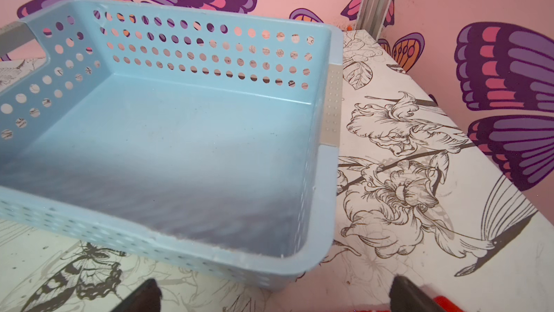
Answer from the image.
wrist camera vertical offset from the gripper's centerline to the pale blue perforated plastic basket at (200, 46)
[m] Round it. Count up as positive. 0.07
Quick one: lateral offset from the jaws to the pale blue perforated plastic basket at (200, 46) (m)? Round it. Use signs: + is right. -0.09
